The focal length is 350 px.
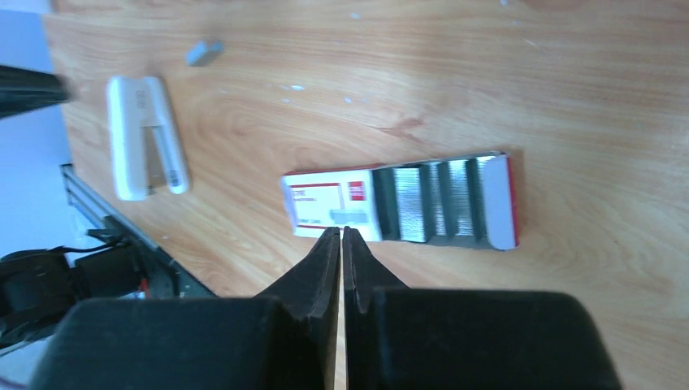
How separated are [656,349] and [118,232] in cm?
52.6

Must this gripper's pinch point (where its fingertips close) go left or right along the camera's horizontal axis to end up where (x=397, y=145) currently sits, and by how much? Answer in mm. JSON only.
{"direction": "right", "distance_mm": 34}

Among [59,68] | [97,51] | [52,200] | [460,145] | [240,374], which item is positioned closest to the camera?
[240,374]

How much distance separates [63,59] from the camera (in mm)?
472

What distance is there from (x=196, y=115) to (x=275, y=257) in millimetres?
134

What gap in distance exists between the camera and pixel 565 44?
119mm

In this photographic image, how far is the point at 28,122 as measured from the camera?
0.559m

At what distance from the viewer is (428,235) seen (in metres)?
0.162

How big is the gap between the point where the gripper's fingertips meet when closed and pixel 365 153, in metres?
0.056

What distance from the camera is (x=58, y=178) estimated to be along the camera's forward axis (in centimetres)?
61.7

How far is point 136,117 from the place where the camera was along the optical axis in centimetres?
28.7

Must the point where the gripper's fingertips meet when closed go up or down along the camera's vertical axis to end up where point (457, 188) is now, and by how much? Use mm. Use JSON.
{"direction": "up", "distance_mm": 20}

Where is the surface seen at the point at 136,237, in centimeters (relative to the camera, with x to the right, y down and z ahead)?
(-26.1, 5.7, 44.3)

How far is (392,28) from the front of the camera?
6.22 inches

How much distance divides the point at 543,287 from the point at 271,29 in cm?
19.5

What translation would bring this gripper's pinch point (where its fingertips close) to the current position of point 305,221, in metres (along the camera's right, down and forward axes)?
(-0.016, -0.001, 0.062)

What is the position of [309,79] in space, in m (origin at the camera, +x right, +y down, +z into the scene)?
(-0.018, -0.064, 0.197)

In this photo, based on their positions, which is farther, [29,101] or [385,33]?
[385,33]

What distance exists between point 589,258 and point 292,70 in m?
0.172

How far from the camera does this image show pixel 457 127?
0.150m

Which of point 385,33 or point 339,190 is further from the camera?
point 339,190

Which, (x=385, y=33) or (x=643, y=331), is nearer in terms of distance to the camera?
(x=643, y=331)

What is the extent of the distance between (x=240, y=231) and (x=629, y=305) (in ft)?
0.810

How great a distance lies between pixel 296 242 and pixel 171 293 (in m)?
0.242

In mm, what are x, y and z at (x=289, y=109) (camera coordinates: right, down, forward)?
(-31, -51, 213)

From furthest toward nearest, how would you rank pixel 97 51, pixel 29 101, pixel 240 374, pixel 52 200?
pixel 52 200 > pixel 97 51 > pixel 29 101 > pixel 240 374

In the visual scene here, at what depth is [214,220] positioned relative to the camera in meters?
0.310
